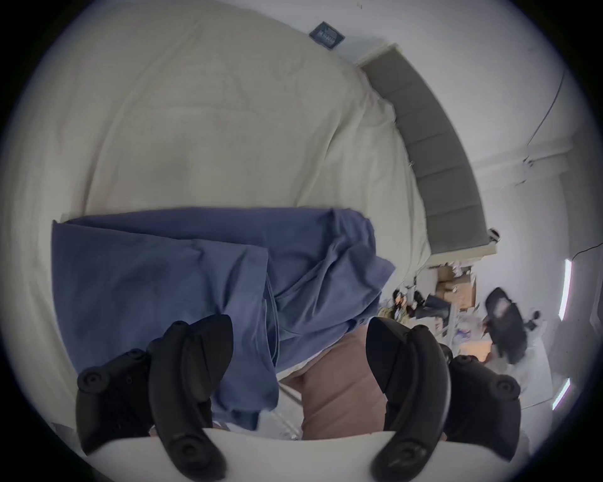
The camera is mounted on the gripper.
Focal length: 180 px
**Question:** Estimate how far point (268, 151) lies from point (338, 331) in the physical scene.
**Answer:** Roughly 27 cm.

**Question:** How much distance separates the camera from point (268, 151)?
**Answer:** The depth is 21 cm.

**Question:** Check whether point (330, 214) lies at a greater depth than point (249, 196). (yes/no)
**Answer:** yes

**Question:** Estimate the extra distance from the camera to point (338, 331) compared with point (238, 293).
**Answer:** Estimated 7 cm.

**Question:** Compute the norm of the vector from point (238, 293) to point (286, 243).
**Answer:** Just about 8 cm.

